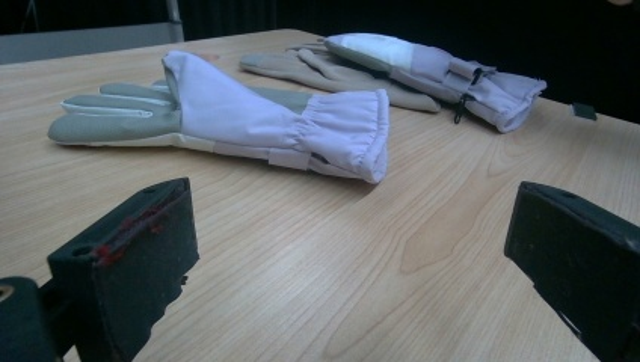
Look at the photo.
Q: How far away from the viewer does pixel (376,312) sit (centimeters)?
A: The camera is 14.6cm from pixel (376,312).
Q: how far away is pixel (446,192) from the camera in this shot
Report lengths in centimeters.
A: Maybe 22.6cm.
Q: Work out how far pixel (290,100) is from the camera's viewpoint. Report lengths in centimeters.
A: 29.0cm, roughly.
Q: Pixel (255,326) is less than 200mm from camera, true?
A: Yes
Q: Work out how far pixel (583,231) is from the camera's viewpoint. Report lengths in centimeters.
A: The depth is 6.6cm.
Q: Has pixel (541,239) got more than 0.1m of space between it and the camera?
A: No
